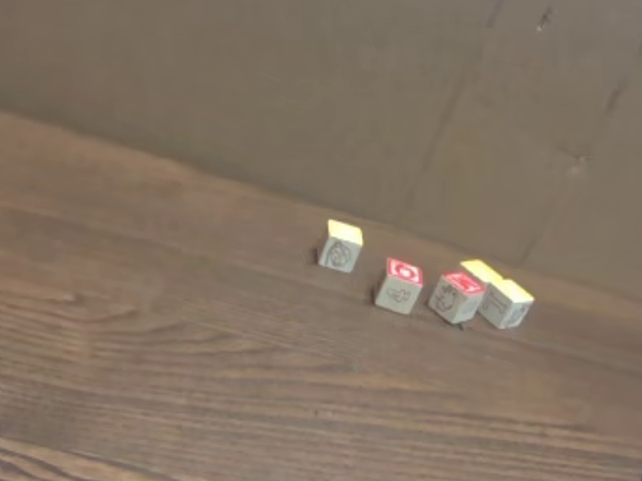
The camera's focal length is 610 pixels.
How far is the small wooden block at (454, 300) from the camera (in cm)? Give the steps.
Physical size ≈ 3.9 cm
Opposite edges: (444, 317), (468, 277)
Apparent size = √((468 − 444)² + (317 − 277)²) = 47 px
Distance = focal length × physical size / apparent size = 610 × 3.9 / 47 = 50.6 cm
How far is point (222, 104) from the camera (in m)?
0.588
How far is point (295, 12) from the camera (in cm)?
54.4
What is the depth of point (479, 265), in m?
0.545
